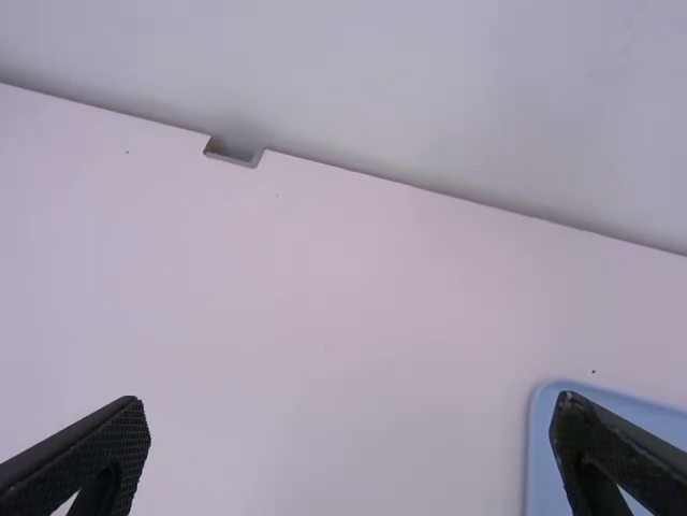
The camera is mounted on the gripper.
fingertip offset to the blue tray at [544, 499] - 159 millimetres to the right; 243 millimetres down; 148 millimetres forward.
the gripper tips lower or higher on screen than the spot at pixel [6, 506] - Higher.
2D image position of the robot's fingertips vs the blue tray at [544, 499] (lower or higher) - Higher.
